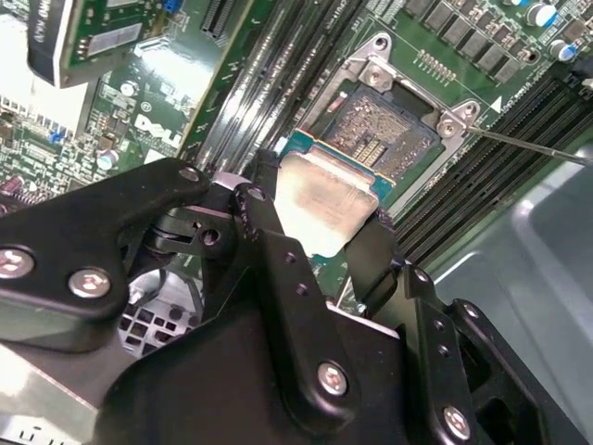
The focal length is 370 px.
please estimate depth for the point at (82,248)
a. 0.064 m b. 0.158 m c. 0.101 m
a
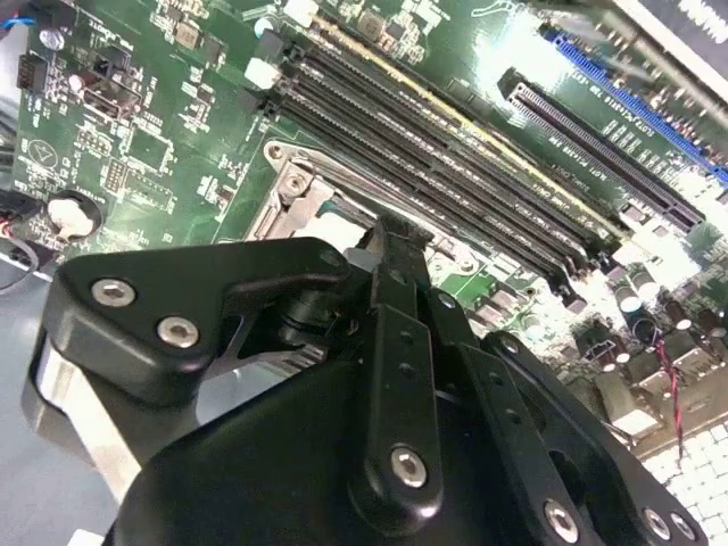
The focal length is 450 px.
please estimate depth for the point at (288,93)
a. 0.161 m b. 0.347 m
a
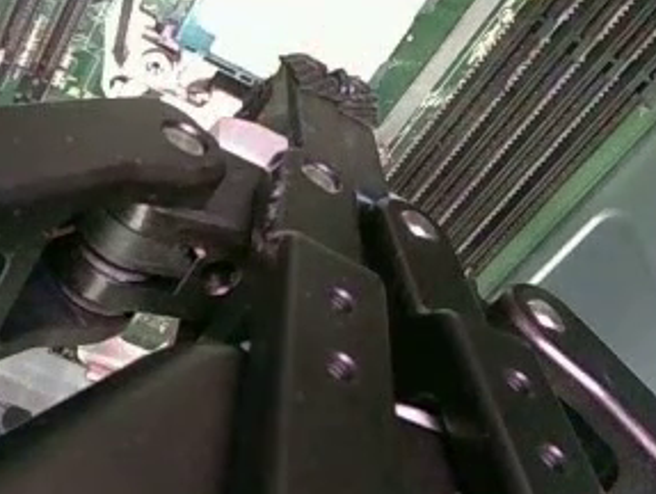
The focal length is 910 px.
please estimate depth for the point at (312,403)
a. 0.077 m b. 0.052 m
a
